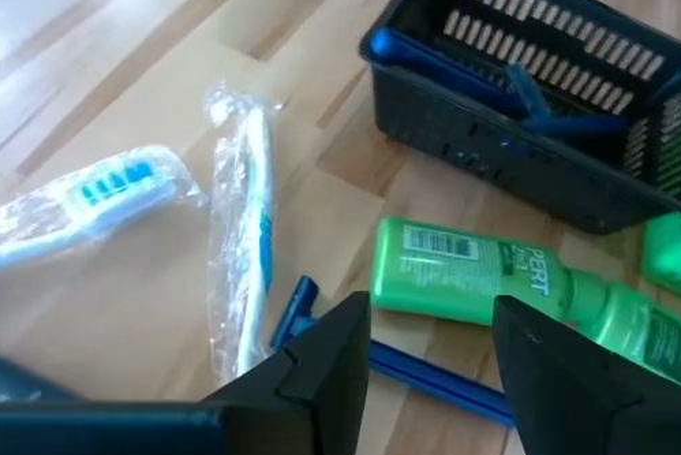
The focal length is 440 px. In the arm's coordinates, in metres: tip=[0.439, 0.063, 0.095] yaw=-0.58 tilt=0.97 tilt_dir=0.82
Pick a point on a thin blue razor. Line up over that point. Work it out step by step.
Thin blue razor: at (431, 384)
Spot straight below the gripper: (374, 400)
Gap right in the image ≈ 0.021 m
Gap up in the image ≈ 0.005 m
Image right, in the arm's axes = (cos(yaw), sin(yaw)) = (cos(-0.58), sin(-0.58)) = (0.836, -0.548)
Image up, in the arm's axes = (-sin(yaw), cos(yaw)) = (0.548, 0.836)
Move = gap right · image right + gap up · image up = 0.021 · (0.836, -0.548) + 0.005 · (0.548, 0.836) = (0.020, -0.007) m
New position = tip + move = (0.439, 0.063) + (0.020, -0.007) = (0.459, 0.056) m
Length of the move = √(0.020² + (-0.007)²) = 0.021 m
Already lined up (within 0.02 m)? 0.021 ≥ 0.02, so no
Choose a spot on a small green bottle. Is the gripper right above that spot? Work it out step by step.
Small green bottle: at (500, 280)
Spot straight below the gripper: (374, 400)
Gap right in the image ≈ 0.045 m
Gap up in the image ≈ 0.041 m
Image right, in the arm's axes = (cos(yaw), sin(yaw)) = (cos(-0.58), sin(-0.58)) = (0.836, -0.548)
Image up, in the arm's axes = (-sin(yaw), cos(yaw)) = (0.548, 0.836)
Move = gap right · image right + gap up · image up = 0.045 · (0.836, -0.548) + 0.041 · (0.548, 0.836) = (0.060, 0.010) m
New position = tip + move = (0.439, 0.063) + (0.060, 0.010) = (0.499, 0.073) m
Length of the move = √(0.060² + 0.010²) = 0.061 m
Lined up (within 0.02 m)? 0.061 ≥ 0.02, so no
